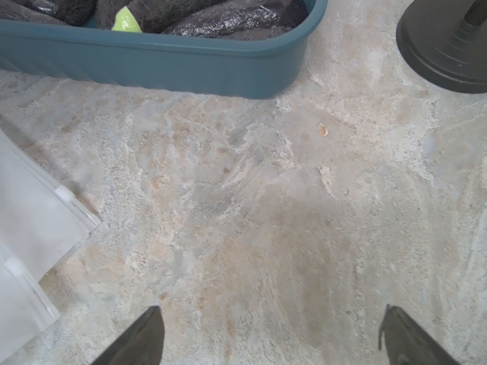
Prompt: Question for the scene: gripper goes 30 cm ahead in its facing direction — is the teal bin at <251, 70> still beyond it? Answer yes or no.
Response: no

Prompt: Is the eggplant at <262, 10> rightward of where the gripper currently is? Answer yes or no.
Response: no

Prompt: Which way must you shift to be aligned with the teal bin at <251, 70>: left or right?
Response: left

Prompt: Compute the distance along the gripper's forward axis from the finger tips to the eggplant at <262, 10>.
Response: roughly 7.4 in

